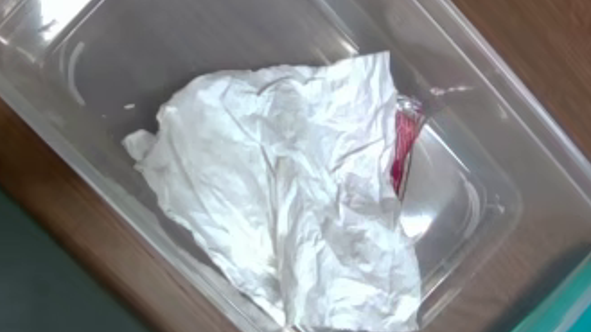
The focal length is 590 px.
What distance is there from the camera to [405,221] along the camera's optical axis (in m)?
0.412

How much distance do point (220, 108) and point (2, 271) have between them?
17.7 centimetres

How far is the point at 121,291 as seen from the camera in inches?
14.55

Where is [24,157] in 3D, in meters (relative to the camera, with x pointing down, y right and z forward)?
(-0.006, -0.171, 0.351)

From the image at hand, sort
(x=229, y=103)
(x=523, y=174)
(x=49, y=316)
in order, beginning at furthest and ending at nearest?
1. (x=523, y=174)
2. (x=49, y=316)
3. (x=229, y=103)

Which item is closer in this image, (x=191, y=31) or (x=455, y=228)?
(x=191, y=31)

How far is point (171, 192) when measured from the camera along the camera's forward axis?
32.6cm

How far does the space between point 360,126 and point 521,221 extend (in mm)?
156

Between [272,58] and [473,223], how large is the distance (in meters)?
0.182

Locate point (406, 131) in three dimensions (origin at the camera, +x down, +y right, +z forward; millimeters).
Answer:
(-21, 68, 375)

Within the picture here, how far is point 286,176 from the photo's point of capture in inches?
13.23

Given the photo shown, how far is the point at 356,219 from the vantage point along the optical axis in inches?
13.50

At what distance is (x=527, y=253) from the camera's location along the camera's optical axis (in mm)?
435

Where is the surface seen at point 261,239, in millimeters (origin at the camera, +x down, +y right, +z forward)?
(43, -20, 338)

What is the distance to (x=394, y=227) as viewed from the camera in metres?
0.346

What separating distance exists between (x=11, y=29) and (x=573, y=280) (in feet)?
1.186

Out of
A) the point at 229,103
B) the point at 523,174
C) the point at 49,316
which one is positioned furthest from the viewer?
the point at 523,174

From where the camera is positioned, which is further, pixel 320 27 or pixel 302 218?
pixel 320 27

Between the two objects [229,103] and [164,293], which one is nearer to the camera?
[229,103]

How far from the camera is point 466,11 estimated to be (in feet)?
1.375

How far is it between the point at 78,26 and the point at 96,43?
16 millimetres

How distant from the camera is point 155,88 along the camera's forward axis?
36.9 cm

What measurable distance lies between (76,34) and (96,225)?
12.2cm
